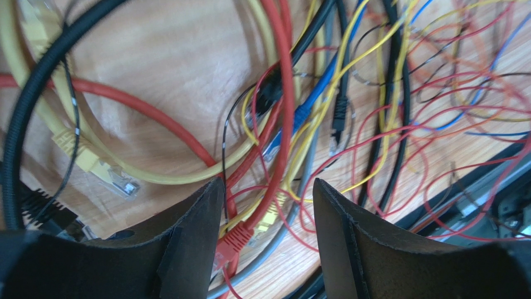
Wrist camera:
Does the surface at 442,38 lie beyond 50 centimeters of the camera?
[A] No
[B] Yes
A
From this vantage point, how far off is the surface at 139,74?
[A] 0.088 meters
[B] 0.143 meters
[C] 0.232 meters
B
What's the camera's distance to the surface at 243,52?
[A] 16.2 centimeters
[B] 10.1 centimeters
A
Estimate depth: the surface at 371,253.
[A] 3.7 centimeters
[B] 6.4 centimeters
B
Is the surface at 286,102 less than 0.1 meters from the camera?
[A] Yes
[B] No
B
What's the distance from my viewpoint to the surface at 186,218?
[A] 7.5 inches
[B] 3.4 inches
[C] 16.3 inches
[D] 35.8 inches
B
